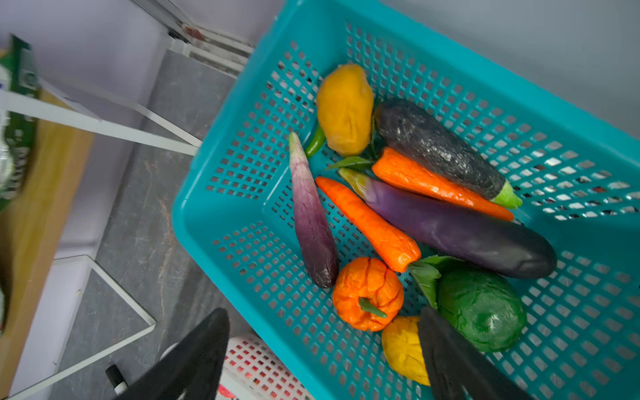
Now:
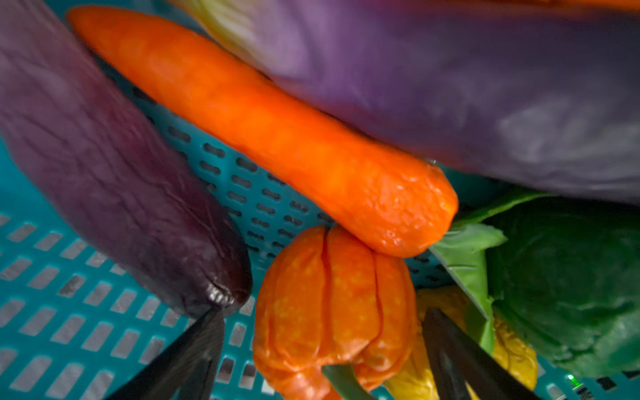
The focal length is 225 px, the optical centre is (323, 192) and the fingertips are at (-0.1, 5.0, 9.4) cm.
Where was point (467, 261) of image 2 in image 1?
[426, 282]
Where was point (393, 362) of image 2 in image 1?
[387, 302]
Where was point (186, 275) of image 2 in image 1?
[318, 257]
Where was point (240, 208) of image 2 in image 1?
[340, 240]
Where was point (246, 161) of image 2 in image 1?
[350, 222]
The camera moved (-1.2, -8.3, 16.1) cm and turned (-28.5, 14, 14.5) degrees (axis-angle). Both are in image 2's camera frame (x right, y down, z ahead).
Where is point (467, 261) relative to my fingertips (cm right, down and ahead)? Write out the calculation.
Match in image 1: (426, 282)
Lens distortion: small
Corrected for the turn = (426, 282) rotated by (28.5, -14, -14.5) degrees = (365, 145)
Shift in y = 145 - 261 = -116 px
Pixels from centre = 145 - 192 = -47 px
Depth = (focal length · move down - pixels from centre · move ahead) / shift = (225 · (-8.3) - (-47) · 16.1) / (-116) = (-1867.5 - (-756.7)) / (-116) = -1110.8 / (-116) = 9.6 cm
Right of the camera = (x - centre x) · depth / focal length = (467 - 323) · 9.6 / 225 = 6.1 cm
Down from the camera = (y - centre y) · depth / focal length = (261 - 192) · 9.6 / 225 = 2.9 cm
From the fingertips = (right, down, depth) - fingertips = (6.1, 2.9, 9.6) - (-0.1, 5.0, 9.4) = (6.2, -2.1, 0.2) cm
Would the fingertips close on that exact spot? no
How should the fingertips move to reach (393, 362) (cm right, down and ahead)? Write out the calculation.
Match in image 1: (387, 302)
Lens distortion: small
Corrected for the turn = (387, 302) rotated by (28.5, -14, -14.5) degrees = (336, 171)
Shift in y = 171 - 362 = -191 px
Pixels from centre = 171 - 192 = -21 px
Depth = (focal length · move down - pixels from centre · move ahead) / shift = (225 · (-8.3) - (-21) · 16.1) / (-191) = (-1867.5 - (-338.1)) / (-191) = -1529.4 / (-191) = 8.0 cm
Right of the camera ≈ 2.5 cm
Down from the camera ≈ 5.7 cm
From the fingertips = (right, down, depth) - fingertips = (2.5, 5.7, 8.0) - (-0.1, 5.0, 9.4) = (2.6, 0.7, -1.4) cm
Would the fingertips close on that exact spot? maybe
